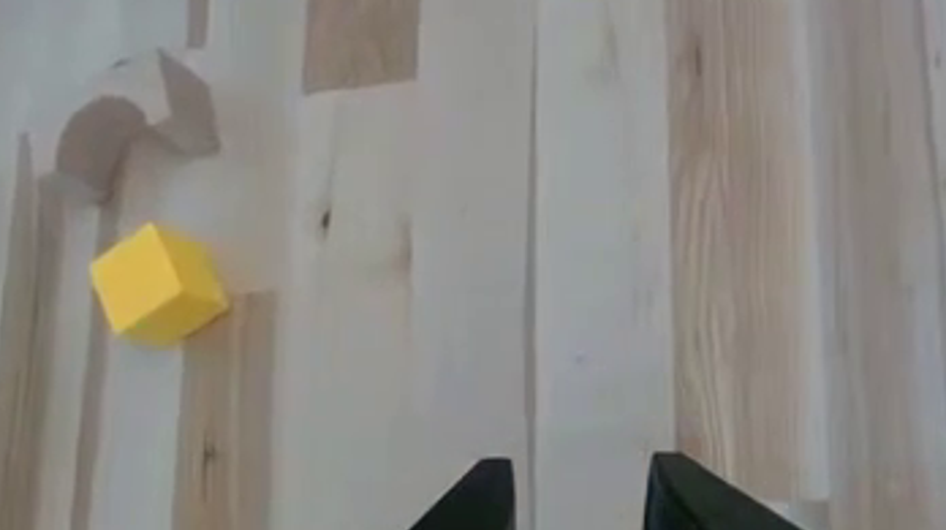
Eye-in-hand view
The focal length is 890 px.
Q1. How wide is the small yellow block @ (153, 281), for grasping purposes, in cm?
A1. 3.8 cm

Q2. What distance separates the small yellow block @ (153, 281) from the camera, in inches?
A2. 11.7 in

